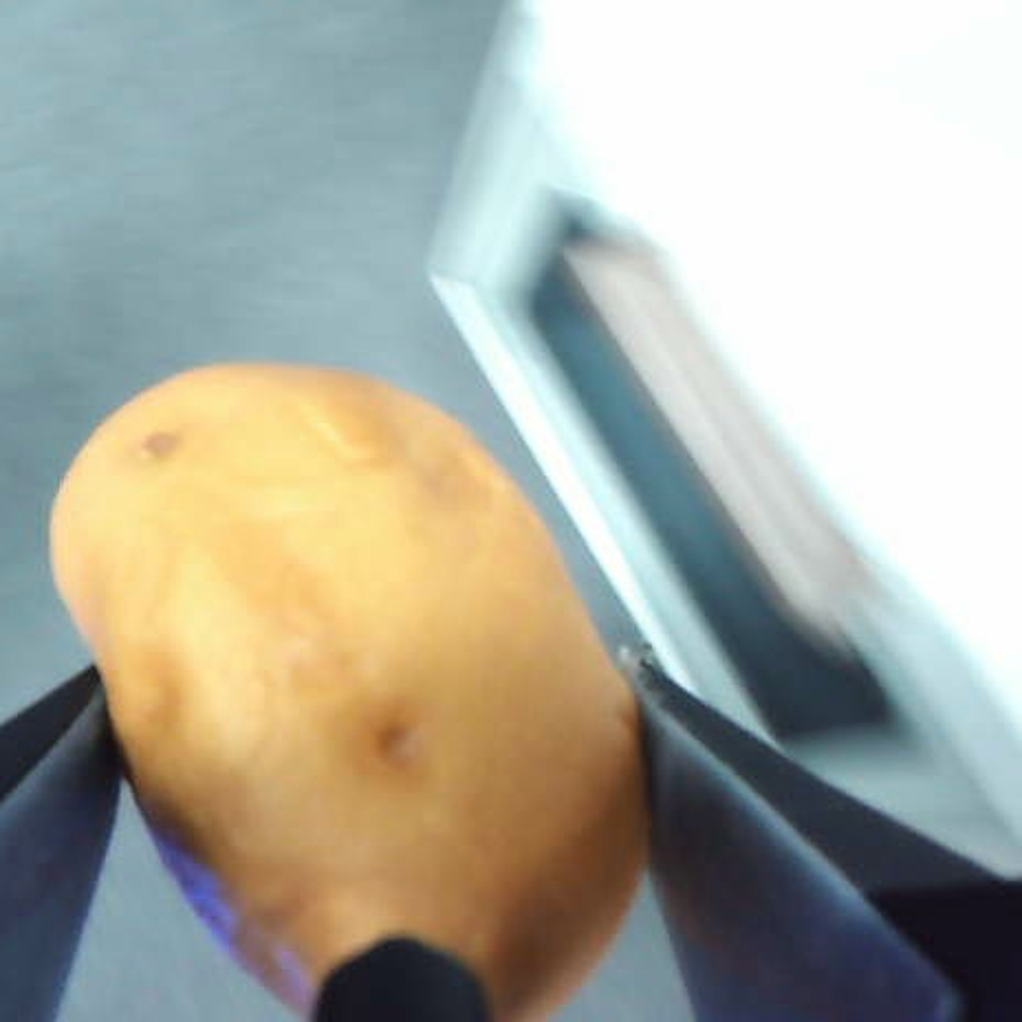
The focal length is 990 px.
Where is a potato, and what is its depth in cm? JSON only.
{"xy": [377, 714], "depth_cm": 8.9}
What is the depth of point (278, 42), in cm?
52.6
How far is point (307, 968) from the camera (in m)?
0.082
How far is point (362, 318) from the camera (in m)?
0.487
